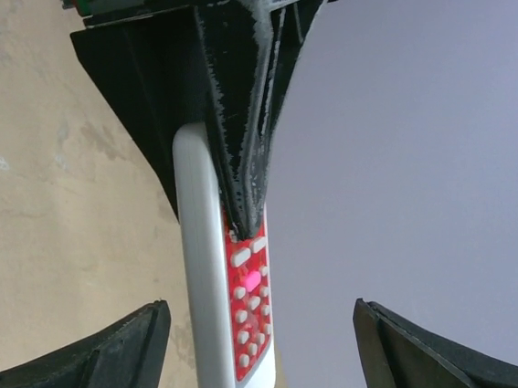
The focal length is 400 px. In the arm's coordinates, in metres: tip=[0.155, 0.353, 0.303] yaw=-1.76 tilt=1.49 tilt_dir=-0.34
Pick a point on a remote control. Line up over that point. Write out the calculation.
Remote control: at (226, 262)
Spot straight below the gripper: (224, 302)
Error right in the image ≈ -0.009 m
Error up in the image ≈ 0.013 m
Image right, in the arm's axes = (cos(yaw), sin(yaw)) = (cos(-1.76), sin(-1.76)) = (-0.188, -0.982)
Image up, in the arm's axes = (-sin(yaw), cos(yaw)) = (0.982, -0.188)
Move = error right * image right + error up * image up = -0.009 * (-0.188, -0.982) + 0.013 * (0.982, -0.188) = (0.014, 0.006) m
Goal = tip + move = (0.155, 0.353) + (0.014, 0.006) = (0.169, 0.359) m
Distance to move = sqrt(0.014^2 + 0.006^2) = 0.015 m
Lined up to begin with (within 0.02 m)? 0.015 < 0.02, so yes
